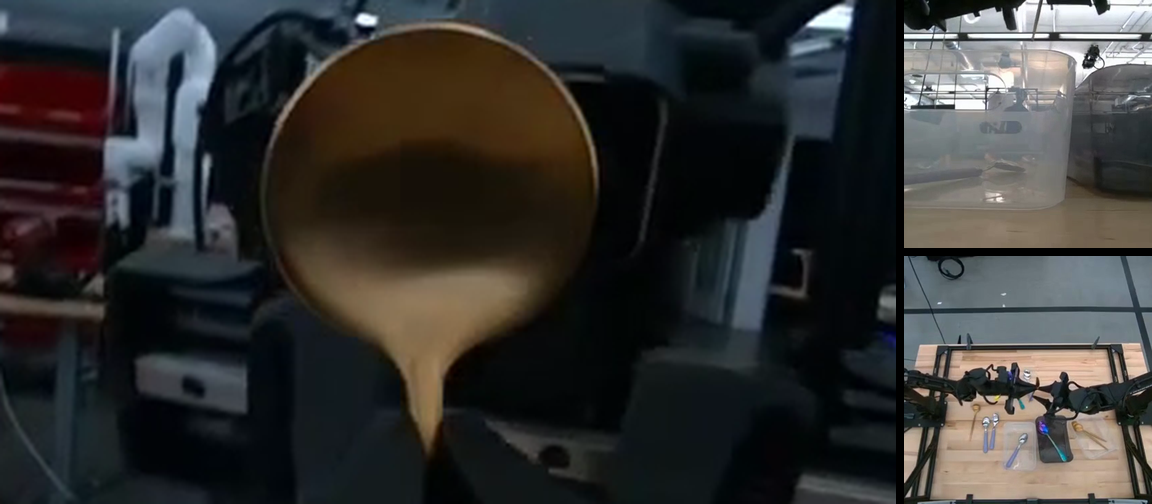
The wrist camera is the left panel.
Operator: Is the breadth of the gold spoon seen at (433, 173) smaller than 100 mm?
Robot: yep
